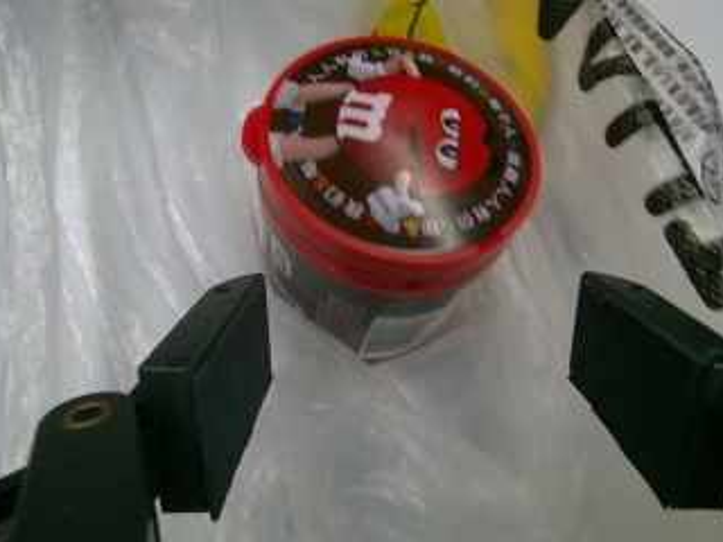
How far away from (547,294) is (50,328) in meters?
0.165

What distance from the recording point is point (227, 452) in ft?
0.245

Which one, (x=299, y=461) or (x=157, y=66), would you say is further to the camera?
(x=157, y=66)

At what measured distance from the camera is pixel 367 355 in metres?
0.152

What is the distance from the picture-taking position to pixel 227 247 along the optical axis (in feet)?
0.553

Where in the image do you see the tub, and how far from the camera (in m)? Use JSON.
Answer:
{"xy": [398, 170], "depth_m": 0.105}

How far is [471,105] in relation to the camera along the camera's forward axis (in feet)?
0.383

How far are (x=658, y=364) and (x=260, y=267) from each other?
0.407 ft

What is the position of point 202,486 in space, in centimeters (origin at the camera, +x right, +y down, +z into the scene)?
(-2.2, 2.9, 6.7)

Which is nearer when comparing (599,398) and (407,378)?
(599,398)

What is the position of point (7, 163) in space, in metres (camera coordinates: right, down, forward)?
(-0.120, -0.037, 0.170)

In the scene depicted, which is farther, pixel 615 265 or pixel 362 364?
pixel 615 265

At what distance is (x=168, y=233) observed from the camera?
0.167 metres

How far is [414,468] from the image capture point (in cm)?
14.6

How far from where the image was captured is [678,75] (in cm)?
11.8

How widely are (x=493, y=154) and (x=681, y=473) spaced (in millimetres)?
72

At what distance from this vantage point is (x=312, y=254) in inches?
4.26

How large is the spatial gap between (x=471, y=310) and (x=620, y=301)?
0.292 feet
